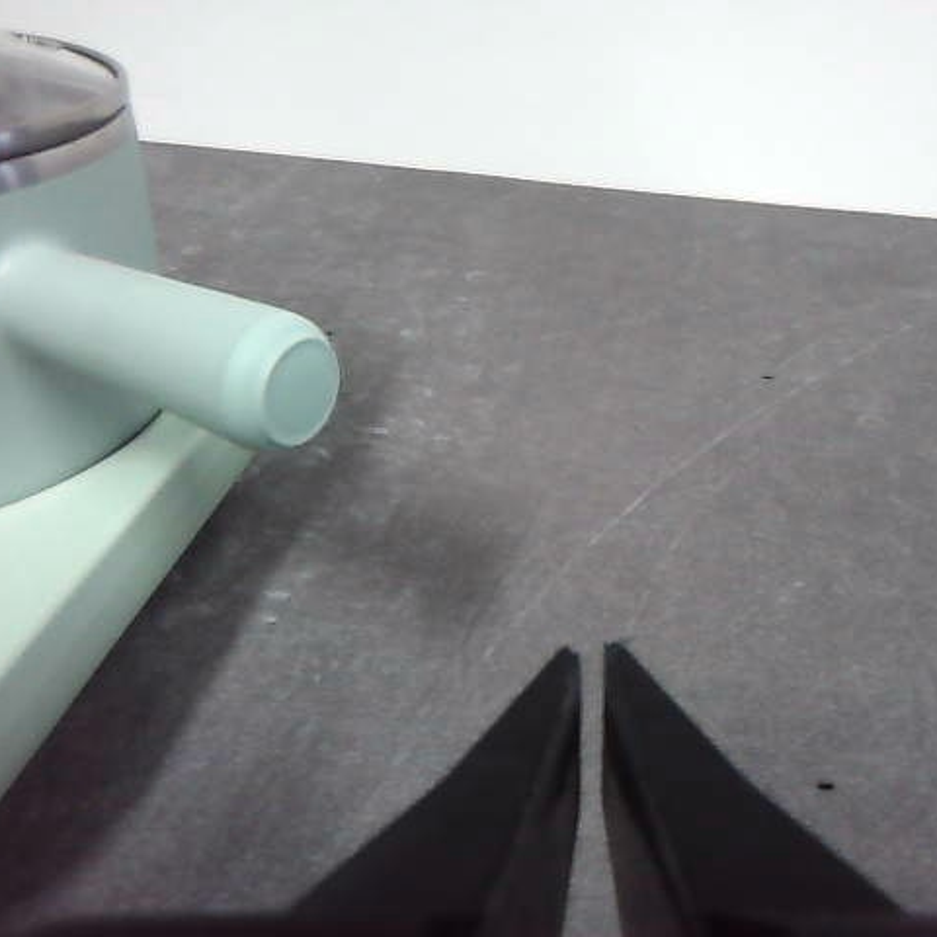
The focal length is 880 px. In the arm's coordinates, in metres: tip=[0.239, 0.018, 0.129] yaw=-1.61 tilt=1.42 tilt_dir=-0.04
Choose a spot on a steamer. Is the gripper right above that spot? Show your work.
Steamer: pixel (34, 332)
Where the gripper would land: below the image
Gap right in the image: about -0.132 m
Gap up in the image: about 0.104 m
Image right, in the arm's axes = (cos(yaw), sin(yaw)) = (cos(-1.61), sin(-1.61)) = (-0.039, -0.999)
Image up, in the arm's axes = (-sin(yaw), cos(yaw)) = (0.999, -0.039)
Move = gap right * image right + gap up * image up = -0.132 * (-0.039, -0.999) + 0.104 * (0.999, -0.039) = (0.109, 0.128) m
New position = tip + move = (0.239, 0.018) + (0.109, 0.128) = (0.348, 0.146) m
Length of the move = sqrt(0.109^2 + 0.128^2) = 0.168 m
Lined up (within 0.02 m)? 0.168 >= 0.02, so no
